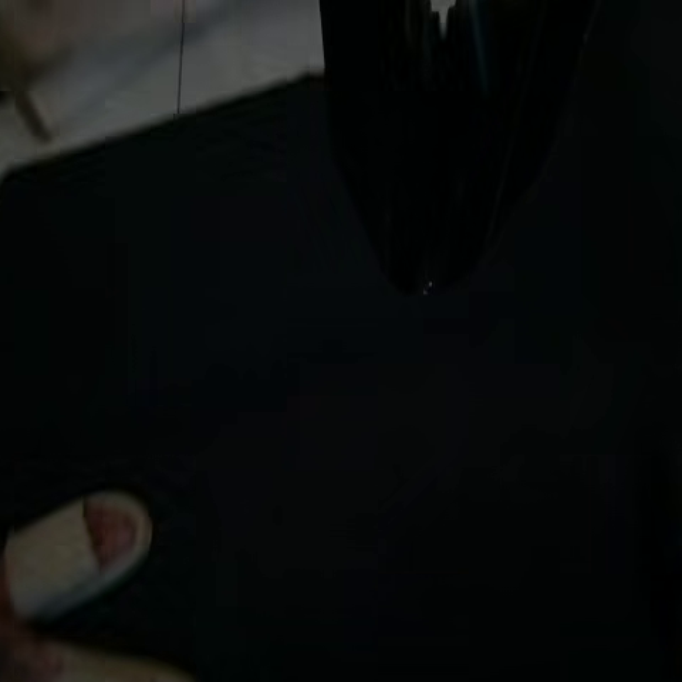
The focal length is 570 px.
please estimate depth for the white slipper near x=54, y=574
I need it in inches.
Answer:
19 in
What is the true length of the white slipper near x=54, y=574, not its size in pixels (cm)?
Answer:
13 cm
